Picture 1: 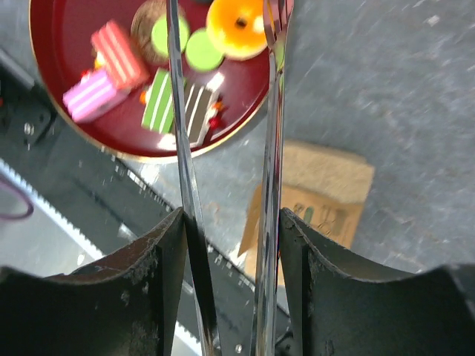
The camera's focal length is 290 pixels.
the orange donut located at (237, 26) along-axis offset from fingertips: 23.0 centimeters
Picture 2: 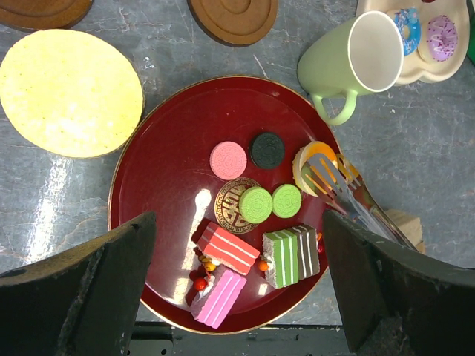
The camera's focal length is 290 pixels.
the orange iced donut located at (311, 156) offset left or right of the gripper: right by 8.7 centimeters
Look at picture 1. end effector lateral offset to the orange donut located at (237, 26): right by 0.7 centimeters
